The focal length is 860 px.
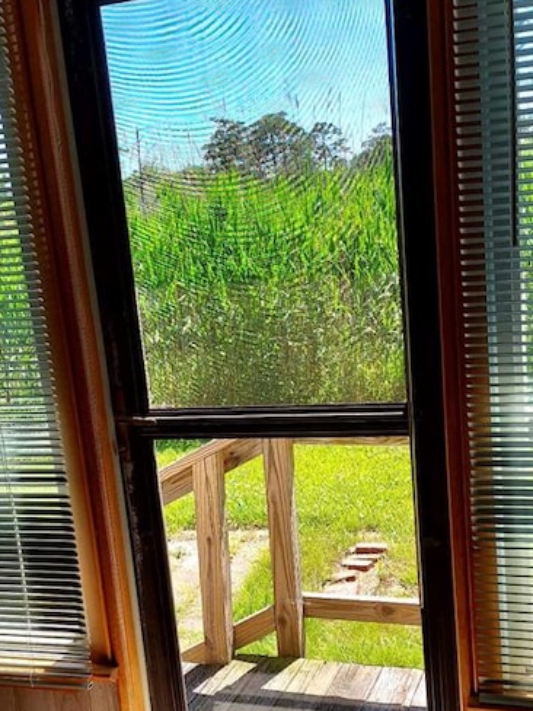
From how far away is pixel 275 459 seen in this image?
235 centimetres

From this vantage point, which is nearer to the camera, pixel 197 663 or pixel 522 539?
pixel 522 539

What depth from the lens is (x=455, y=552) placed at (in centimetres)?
186

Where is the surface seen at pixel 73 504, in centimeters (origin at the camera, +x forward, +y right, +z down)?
(210, -48, 37)

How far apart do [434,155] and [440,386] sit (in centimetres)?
50

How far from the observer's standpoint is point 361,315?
76.5 inches

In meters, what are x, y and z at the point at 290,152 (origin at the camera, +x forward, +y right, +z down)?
(1.94, 0.05, -0.45)

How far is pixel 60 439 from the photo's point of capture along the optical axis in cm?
209

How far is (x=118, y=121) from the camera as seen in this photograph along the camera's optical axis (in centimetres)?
206

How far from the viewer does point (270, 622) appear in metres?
2.60

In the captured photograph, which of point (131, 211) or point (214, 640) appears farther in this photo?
point (214, 640)

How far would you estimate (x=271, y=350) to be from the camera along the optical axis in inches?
79.5

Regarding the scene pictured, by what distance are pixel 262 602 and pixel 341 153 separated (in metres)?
1.38

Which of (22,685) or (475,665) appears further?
(22,685)

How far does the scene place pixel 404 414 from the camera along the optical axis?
76.5 inches

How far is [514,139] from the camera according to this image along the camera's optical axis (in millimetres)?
1707

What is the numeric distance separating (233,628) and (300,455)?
0.64 meters

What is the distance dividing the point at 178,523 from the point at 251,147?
100cm

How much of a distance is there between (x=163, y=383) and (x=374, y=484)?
0.58 m

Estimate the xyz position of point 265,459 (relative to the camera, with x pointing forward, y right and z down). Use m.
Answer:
(2.34, 0.00, 0.29)

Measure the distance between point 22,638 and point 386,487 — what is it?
1032 millimetres
